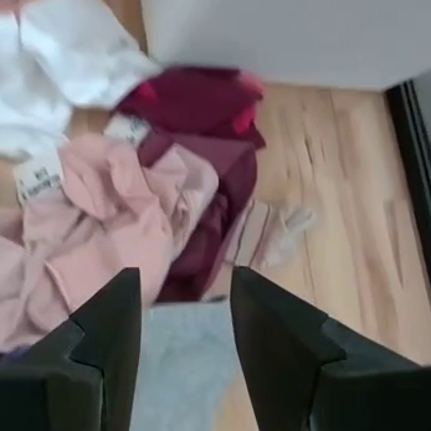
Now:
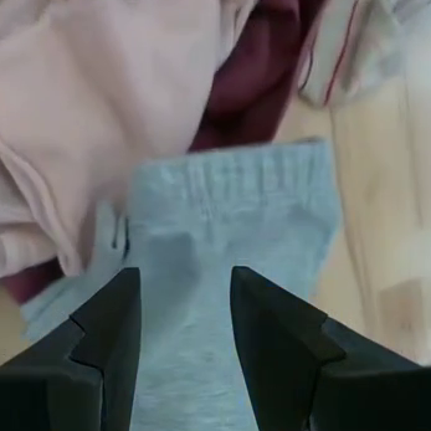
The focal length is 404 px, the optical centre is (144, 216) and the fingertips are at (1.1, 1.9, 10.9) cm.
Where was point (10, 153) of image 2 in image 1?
[71, 303]
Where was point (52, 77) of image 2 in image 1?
[92, 267]
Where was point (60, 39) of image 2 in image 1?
[96, 250]
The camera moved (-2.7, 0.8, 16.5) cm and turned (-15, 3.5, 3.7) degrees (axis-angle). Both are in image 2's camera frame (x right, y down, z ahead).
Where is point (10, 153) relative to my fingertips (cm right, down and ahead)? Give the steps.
In image 1: (71, 303)
Lens distortion: small
Without the rotation = (71, 303) rotated by (15, -3.5, -3.7) degrees = (49, 202)
Shift in y = 202 - 153 = 49 px
Pixels from centre = 202 - 216 = -14 px
Depth = (focal length * move down - pixels from centre * move ahead) / shift = (404 * 0.8 - (-14) * 16.5) / 49 = (323.2 - (-231)) / 49 = 554.2 / 49 = 11.3 cm
Right of the camera = (x - centre x) * depth / focal length = (10 - 144) * 11.3 / 404 = -3.7 cm
Down from the camera = (y - centre y) * depth / focal length = (153 - 216) * 11.3 / 404 = -1.8 cm
Offset = (right, down, depth) - fingertips = (-3.7, -1.8, 11.3) - (1.1, 1.9, 10.9) = (-4.8, -3.7, 0.4) cm
If I closed now, would that point be between the fingertips? no
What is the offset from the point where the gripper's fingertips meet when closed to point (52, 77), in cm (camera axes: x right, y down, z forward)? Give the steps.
In image 1: (92, 267)
Lens distortion: small
Without the rotation = (92, 267) rotated by (15, -3.5, -3.7) degrees = (67, 165)
Shift in y = 165 - 77 = 88 px
Pixels from centre = 165 - 216 = -51 px
Depth = (focal length * move down - pixels from centre * move ahead) / shift = (404 * 0.8 - (-51) * 16.5) / 88 = (323.2 - (-841.5)) / 88 = 1164.7 / 88 = 13.2 cm
Right of the camera = (x - centre x) * depth / focal length = (52 - 144) * 13.2 / 404 = -3.0 cm
Down from the camera = (y - centre y) * depth / focal length = (77 - 216) * 13.2 / 404 = -4.5 cm
Offset = (right, down, depth) - fingertips = (-3.0, -4.5, 13.2) - (1.1, 1.9, 10.9) = (-4.1, -6.4, 2.3) cm
If I closed now, would that point be between the fingertips? no
